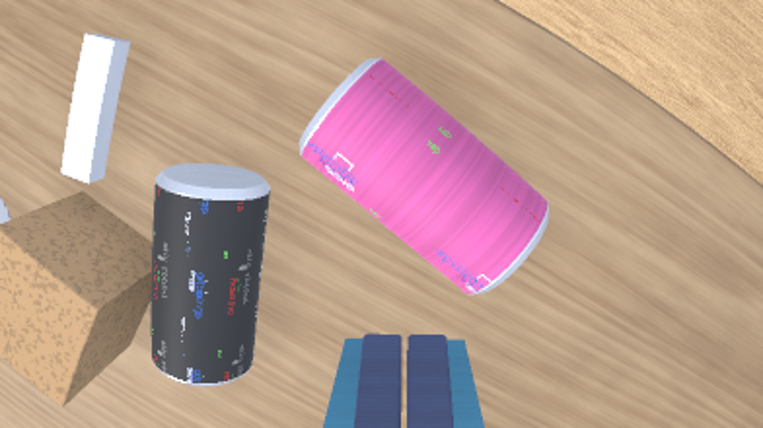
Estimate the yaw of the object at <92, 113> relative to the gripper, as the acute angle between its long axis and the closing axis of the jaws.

About 72°.

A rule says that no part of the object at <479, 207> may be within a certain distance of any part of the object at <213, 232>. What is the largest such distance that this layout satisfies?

About 0.03 meters.

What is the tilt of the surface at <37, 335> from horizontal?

About 0°.

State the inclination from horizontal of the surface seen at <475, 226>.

About 6°.

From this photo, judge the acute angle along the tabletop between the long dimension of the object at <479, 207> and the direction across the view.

About 39°.

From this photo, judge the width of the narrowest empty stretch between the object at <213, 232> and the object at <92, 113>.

About 0.06 meters.

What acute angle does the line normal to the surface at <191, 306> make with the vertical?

About 10°.

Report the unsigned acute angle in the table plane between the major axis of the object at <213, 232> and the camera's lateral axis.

About 80°.

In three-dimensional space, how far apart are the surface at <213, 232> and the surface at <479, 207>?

About 0.14 meters.

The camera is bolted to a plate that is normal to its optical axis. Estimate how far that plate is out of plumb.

About 74°.

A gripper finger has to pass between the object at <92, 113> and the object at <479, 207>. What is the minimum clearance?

About 0.14 meters.

